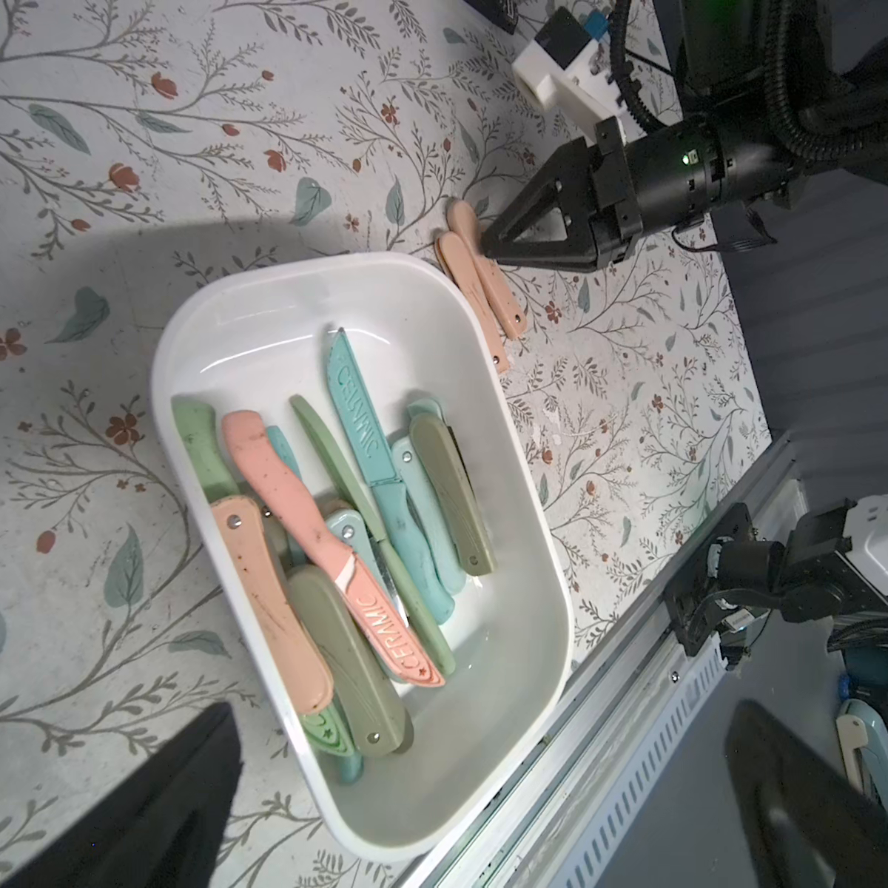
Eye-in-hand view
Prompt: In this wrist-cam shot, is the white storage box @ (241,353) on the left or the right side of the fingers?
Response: Confirmed: left.

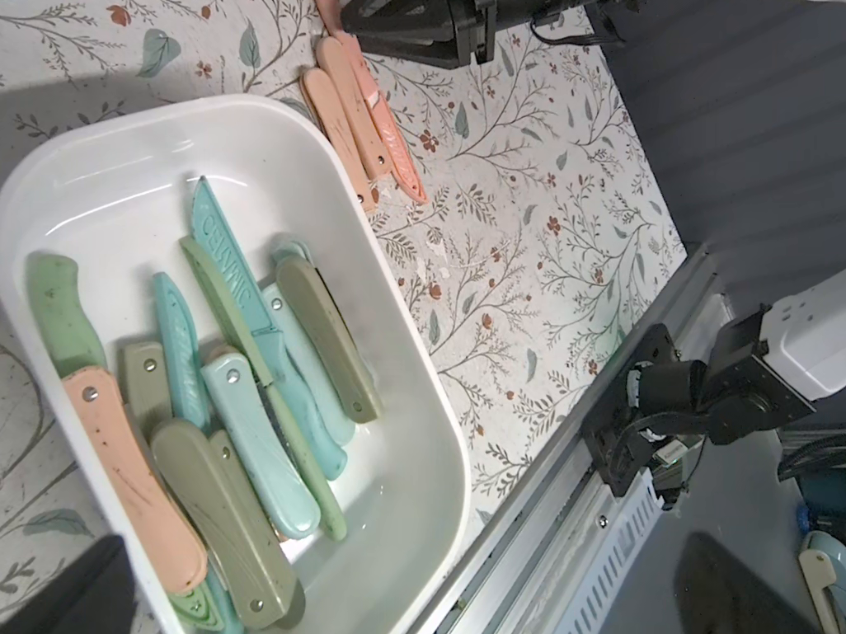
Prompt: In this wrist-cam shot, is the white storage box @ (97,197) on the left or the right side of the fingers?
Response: Confirmed: left.

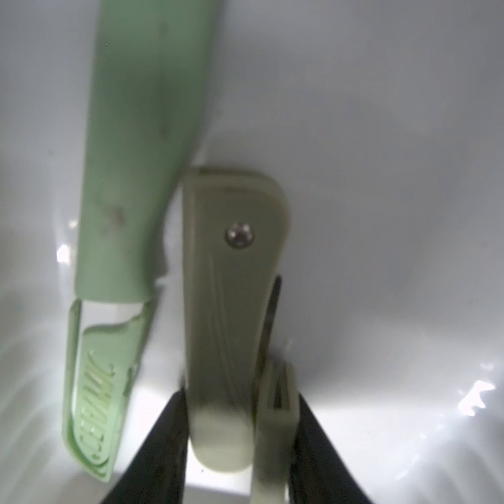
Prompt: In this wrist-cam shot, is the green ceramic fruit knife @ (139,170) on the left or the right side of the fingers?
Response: Confirmed: left.

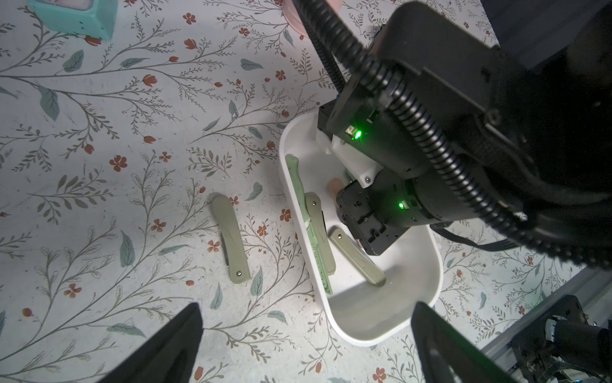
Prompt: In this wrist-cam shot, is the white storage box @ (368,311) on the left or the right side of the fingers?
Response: Confirmed: right.

